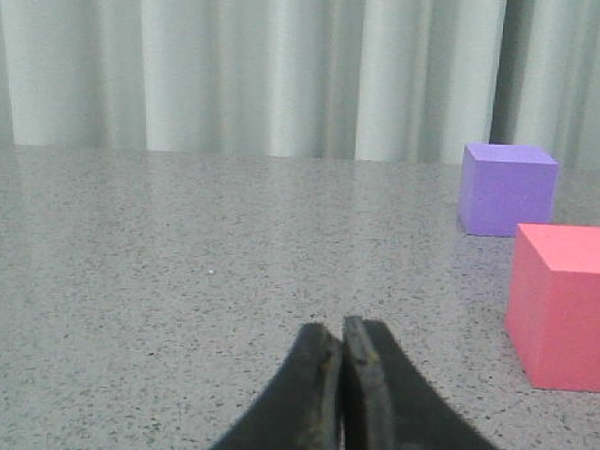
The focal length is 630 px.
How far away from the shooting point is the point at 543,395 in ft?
0.94

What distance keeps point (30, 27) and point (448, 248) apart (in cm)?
50.5

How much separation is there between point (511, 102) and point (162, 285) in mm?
474

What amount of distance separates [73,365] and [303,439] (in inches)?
10.09

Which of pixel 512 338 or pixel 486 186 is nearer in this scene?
pixel 512 338

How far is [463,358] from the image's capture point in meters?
0.32

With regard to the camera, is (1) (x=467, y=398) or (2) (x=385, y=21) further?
(2) (x=385, y=21)

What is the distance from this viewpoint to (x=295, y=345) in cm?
10.9

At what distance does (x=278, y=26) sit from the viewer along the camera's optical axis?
667 millimetres

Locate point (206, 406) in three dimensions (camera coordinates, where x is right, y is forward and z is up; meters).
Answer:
(-0.040, 0.277, -0.078)

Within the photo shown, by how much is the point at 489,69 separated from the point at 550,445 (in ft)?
1.61

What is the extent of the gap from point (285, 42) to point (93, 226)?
0.993ft

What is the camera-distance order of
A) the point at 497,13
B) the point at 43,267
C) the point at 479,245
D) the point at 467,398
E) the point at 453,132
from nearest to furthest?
the point at 467,398 → the point at 43,267 → the point at 479,245 → the point at 497,13 → the point at 453,132

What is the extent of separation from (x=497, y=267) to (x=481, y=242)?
0.152 ft

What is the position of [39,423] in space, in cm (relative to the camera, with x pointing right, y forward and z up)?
(-10.5, 26.7, -8.0)

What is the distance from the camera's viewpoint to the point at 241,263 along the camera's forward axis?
1.389ft

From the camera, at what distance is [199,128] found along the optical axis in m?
0.73

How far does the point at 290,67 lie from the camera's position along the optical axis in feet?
2.24

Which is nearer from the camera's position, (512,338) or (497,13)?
(512,338)

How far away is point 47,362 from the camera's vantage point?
31.0 centimetres

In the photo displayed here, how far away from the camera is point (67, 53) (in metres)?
0.71

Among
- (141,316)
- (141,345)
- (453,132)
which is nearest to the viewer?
(141,345)

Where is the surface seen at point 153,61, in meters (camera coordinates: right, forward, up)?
(-0.155, 0.684, 0.173)
